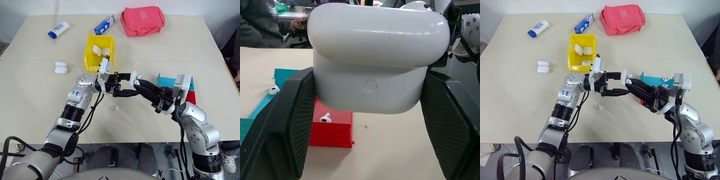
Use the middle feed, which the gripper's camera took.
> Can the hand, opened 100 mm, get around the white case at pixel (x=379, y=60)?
yes
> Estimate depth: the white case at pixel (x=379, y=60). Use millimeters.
Its depth is about 77 mm.
